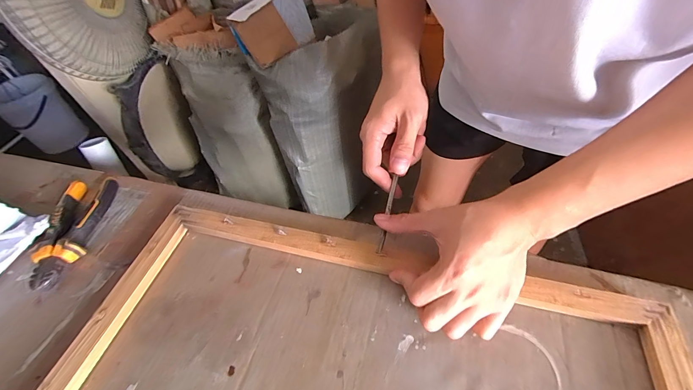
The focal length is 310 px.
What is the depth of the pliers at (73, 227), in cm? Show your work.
Opposite edges: (106, 178), (46, 290)
Actual size across the view ≈ 14.8 cm
Size in pixels = √((106 - 46)² + (290 - 178)²) = 127 px
Depth = focal length × actual size / size in pixels = 310 × 14.8 / 127 = 36.1 cm
